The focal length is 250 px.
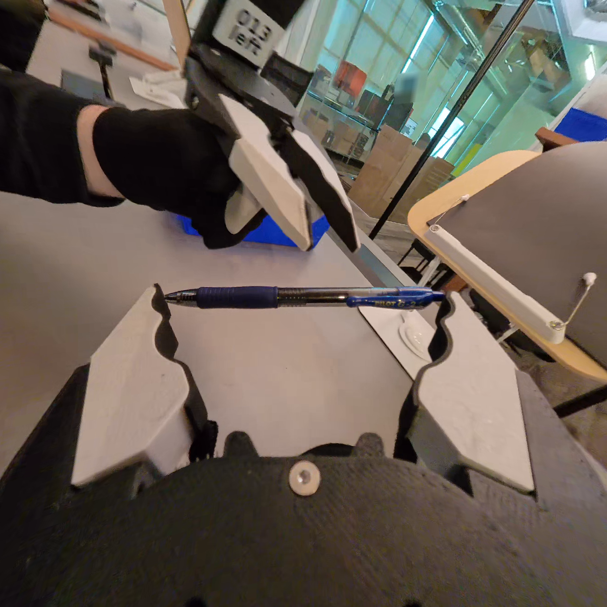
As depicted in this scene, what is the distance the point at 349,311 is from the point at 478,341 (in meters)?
0.368

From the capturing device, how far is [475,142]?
4233 mm

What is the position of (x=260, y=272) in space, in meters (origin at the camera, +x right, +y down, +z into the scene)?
(-0.073, -0.053, 0.431)

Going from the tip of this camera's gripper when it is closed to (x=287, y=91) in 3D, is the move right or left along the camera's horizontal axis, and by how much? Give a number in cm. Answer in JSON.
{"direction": "left", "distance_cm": 8.9}

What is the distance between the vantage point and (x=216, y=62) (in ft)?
0.509

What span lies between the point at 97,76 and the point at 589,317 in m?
1.385

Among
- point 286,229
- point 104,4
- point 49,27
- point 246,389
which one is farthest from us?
point 104,4

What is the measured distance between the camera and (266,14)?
159 millimetres

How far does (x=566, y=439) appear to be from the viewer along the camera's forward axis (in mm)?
61

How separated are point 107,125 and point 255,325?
0.237 meters

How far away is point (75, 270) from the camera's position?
11.33 inches

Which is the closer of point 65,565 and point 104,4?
point 65,565

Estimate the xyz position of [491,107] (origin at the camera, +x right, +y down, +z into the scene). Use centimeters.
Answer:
(300.3, -314.5, 407.6)

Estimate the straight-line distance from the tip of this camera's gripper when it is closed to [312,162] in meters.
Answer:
0.083

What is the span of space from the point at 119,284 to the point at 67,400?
28.1 centimetres

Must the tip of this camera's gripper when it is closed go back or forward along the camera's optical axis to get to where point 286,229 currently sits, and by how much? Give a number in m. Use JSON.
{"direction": "back", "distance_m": 0.022}

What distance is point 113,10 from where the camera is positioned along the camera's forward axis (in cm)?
141.0

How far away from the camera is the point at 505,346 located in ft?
7.554

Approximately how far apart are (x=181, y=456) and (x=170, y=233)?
1.344 ft

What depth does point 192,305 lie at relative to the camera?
124 millimetres

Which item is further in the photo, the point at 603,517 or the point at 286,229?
the point at 286,229

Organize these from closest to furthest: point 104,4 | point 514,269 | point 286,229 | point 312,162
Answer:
point 286,229
point 312,162
point 514,269
point 104,4

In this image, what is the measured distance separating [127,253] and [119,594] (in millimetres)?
381

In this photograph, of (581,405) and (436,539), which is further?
(581,405)

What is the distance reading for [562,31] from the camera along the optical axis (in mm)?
2747

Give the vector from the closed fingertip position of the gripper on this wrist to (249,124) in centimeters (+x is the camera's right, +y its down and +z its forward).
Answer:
(-3.1, -8.6, -0.9)

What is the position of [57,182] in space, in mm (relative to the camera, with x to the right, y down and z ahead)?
(-192, -95, 199)
